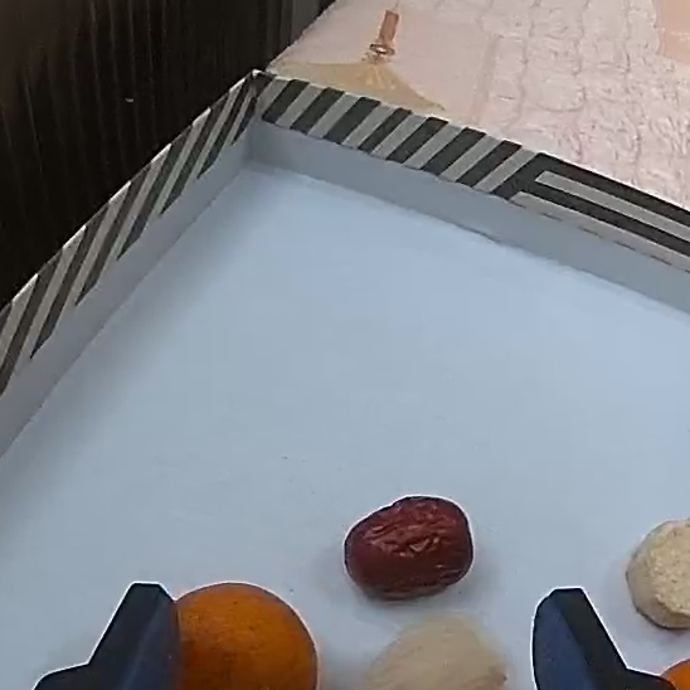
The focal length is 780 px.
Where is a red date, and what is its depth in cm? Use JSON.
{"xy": [408, 547], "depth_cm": 15.9}
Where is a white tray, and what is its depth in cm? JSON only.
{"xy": [490, 305], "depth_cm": 22.9}
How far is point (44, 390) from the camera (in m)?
0.19
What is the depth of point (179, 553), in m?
0.17
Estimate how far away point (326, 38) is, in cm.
33.3
